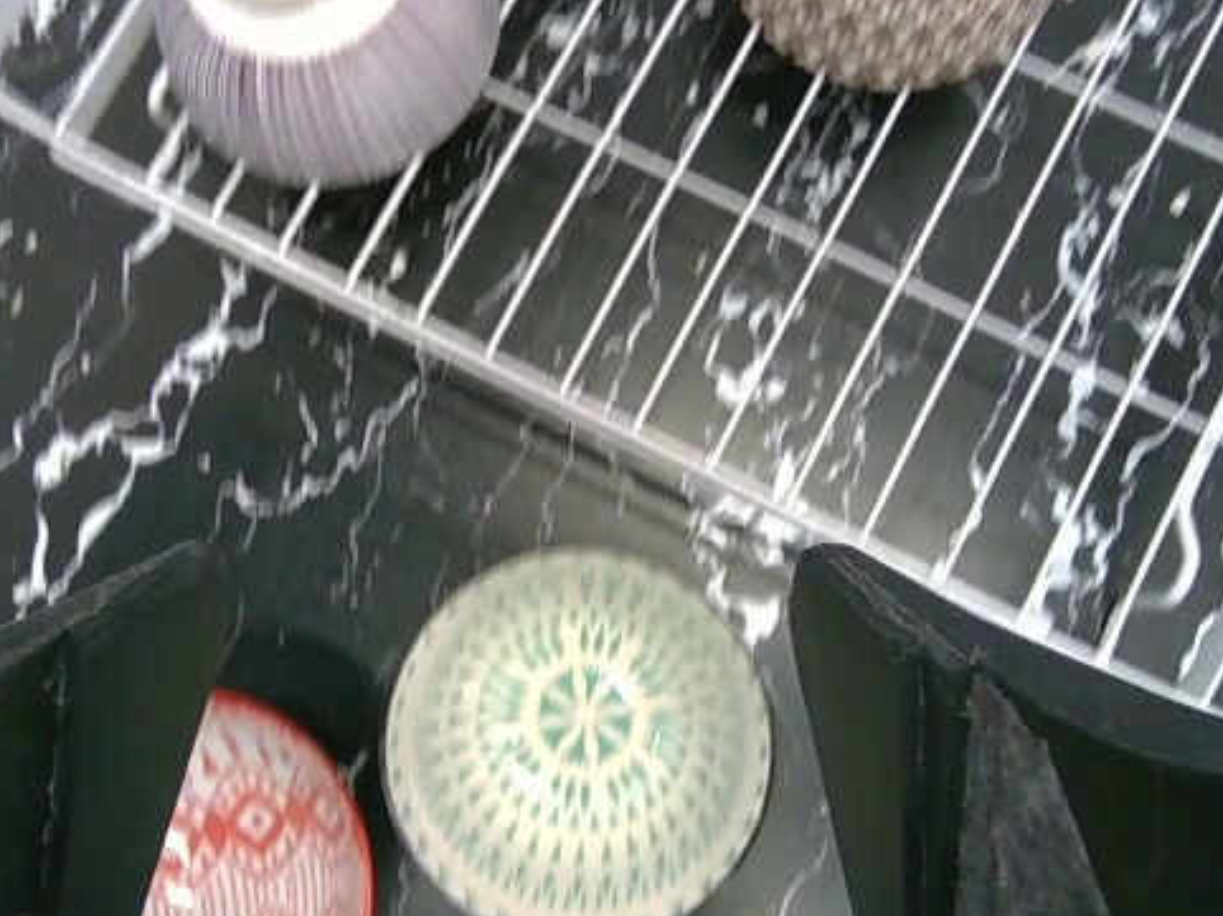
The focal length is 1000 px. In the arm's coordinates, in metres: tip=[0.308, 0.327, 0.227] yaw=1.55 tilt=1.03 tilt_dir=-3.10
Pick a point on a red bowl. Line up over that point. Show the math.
Red bowl: at (260, 912)
Spot straight below the gripper: (575, 582)
Offset right in the image ≈ -0.110 m
Offset up in the image ≈ -0.110 m
Image right, in the arm's axes = (cos(yaw), sin(yaw)) = (cos(1.55), sin(1.55)) = (0.021, 1.000)
Image up, in the arm's axes = (-sin(yaw), cos(yaw)) = (-1.000, 0.021)
Move = offset right × image right + offset up × image up = -0.110 × (0.021, 1.000) + (-0.110) × (-1.000, 0.021) = (0.108, -0.112) m
Goal = tip + move = (0.308, 0.327) + (0.108, -0.112) = (0.416, 0.215) m
Distance to move = √(0.108² + (-0.112)²) = 0.156 m
Lined up already (within 0.02 m)? 0.156 ≥ 0.02, so no
